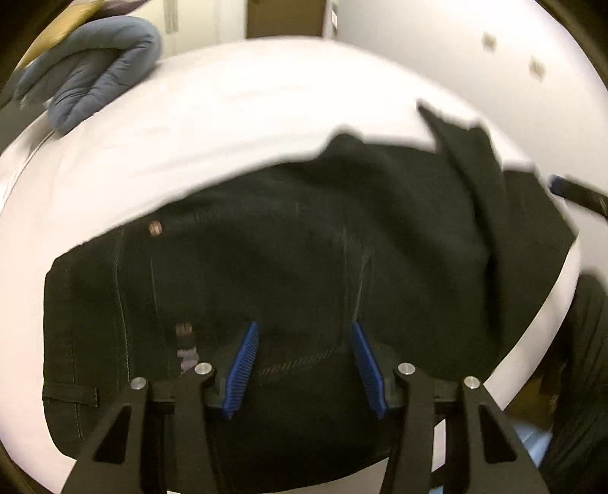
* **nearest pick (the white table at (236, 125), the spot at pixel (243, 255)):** the spot at pixel (243, 255)
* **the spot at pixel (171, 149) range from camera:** 0.256 m
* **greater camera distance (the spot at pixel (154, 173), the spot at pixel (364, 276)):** the spot at pixel (154, 173)
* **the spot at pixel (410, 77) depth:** 0.521 m
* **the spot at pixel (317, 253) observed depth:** 0.152 m
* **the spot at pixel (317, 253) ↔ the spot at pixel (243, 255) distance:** 0.048 m
